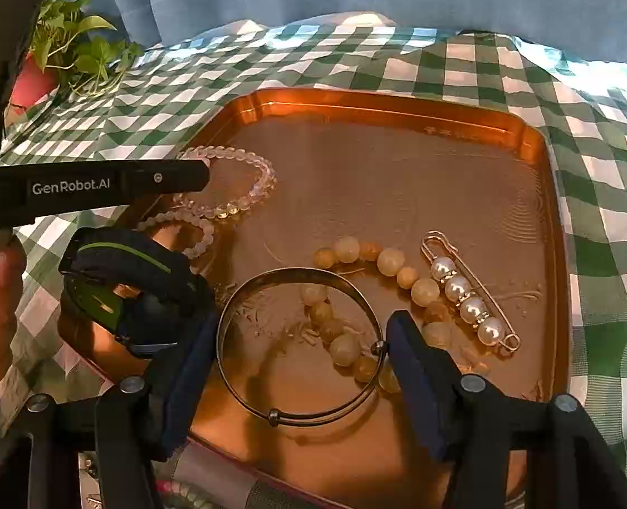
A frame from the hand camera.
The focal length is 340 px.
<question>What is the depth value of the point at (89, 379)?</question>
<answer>144 mm</answer>
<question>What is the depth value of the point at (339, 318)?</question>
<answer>149 mm</answer>
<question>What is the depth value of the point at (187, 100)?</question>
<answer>334 mm</answer>
